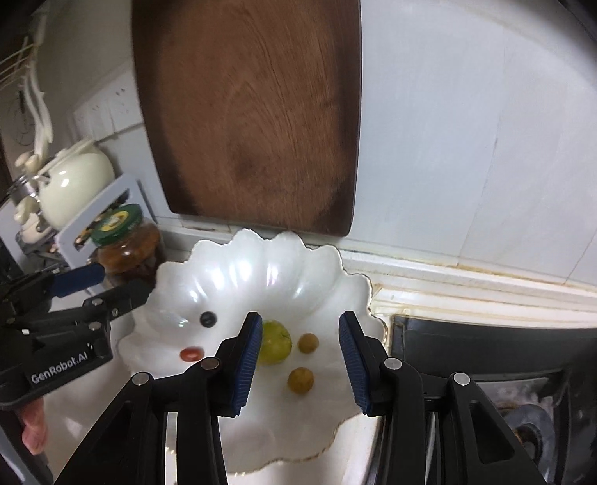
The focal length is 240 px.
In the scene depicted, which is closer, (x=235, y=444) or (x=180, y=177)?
(x=235, y=444)

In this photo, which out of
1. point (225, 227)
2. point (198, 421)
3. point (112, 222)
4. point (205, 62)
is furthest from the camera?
point (225, 227)

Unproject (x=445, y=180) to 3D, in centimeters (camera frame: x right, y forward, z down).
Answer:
(15.6, 21.7, -6.8)

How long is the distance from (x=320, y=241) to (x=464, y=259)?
0.667 ft

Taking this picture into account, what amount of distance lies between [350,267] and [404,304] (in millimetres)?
91

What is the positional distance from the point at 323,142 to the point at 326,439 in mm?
248

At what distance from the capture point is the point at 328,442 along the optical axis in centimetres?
13.0

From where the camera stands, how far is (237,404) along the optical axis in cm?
6.6

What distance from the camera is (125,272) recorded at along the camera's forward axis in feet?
0.799

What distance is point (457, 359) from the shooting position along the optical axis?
21.9 centimetres

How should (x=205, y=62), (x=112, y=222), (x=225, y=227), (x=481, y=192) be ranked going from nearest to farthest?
(x=205, y=62), (x=481, y=192), (x=112, y=222), (x=225, y=227)

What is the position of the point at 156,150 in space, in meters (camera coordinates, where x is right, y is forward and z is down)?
(-0.190, 0.265, -0.125)

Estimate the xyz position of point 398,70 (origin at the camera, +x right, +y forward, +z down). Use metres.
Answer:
(0.090, 0.164, -0.158)

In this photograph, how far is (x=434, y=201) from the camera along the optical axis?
23.7 centimetres

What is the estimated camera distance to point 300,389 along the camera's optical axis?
0.676ft

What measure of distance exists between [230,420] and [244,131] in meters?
0.294

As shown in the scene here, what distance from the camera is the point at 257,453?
0.443ft

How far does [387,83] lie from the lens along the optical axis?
0.176m

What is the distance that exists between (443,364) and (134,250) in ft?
1.307

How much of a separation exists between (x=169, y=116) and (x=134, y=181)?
169mm

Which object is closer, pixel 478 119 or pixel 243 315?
pixel 478 119

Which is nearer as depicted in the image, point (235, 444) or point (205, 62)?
point (235, 444)

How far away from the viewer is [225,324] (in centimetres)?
28.1
